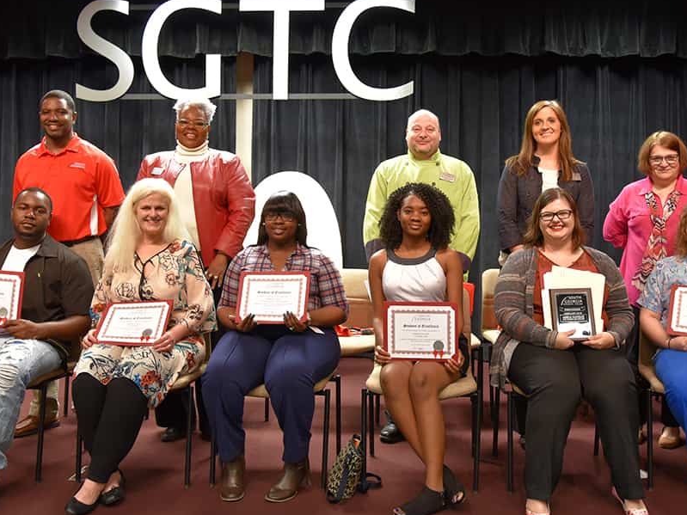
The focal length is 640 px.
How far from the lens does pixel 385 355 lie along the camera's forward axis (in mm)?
2793

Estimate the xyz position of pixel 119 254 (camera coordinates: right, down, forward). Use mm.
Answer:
(-1037, -15, 3115)

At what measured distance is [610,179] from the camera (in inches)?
240

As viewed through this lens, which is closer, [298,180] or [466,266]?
[466,266]

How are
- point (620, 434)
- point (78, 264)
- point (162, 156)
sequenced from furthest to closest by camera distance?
point (162, 156), point (78, 264), point (620, 434)

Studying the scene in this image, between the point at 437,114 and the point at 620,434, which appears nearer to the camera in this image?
the point at 620,434

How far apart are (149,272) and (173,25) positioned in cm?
390

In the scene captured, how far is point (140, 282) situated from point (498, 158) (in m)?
4.16

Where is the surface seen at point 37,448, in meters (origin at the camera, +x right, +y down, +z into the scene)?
(-1.52, 0.95, 3.36)

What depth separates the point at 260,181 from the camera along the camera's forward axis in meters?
6.44

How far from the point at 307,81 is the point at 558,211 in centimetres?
413

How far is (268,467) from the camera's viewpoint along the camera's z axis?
3.24 metres

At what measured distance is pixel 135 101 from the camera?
6.76 m

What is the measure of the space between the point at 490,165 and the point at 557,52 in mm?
1207

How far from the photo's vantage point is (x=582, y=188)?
11.5ft

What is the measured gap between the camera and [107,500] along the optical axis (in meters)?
2.77

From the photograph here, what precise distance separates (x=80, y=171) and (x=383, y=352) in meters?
2.20

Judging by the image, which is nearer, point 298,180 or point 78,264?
point 78,264

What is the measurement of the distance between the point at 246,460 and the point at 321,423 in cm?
73

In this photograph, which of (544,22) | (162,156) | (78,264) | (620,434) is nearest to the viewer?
(620,434)

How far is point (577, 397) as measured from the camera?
101 inches

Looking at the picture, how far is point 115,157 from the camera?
6722 millimetres

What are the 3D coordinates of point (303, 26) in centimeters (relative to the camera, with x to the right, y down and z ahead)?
(-37, -216, 610)
